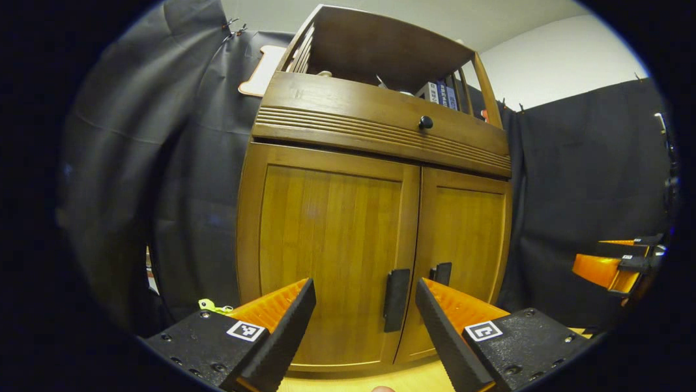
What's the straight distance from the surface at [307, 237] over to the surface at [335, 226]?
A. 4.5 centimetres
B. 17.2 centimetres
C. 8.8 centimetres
A
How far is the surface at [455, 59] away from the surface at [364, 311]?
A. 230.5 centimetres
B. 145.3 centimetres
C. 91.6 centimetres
C
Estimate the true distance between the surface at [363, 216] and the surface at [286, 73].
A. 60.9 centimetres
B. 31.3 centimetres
B
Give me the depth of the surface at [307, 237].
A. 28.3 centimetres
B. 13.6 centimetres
A
